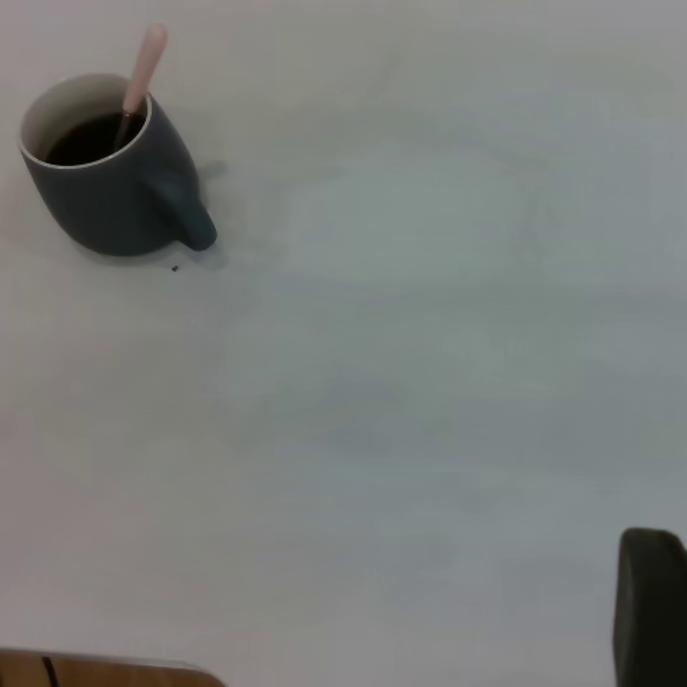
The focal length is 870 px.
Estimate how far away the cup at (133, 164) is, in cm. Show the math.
Physical span ≈ 9.3 cm
Endpoints: (47, 207), (180, 141)
Span in pixels = √((180 − 47)² + (207 − 141)²) = 148 px
Depth = focal length × physical span ÷ span in pixels = 870 × 9.3 ÷ 148 = 54.7 cm
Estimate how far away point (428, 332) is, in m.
0.55
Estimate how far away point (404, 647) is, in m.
0.46
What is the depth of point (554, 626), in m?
0.47
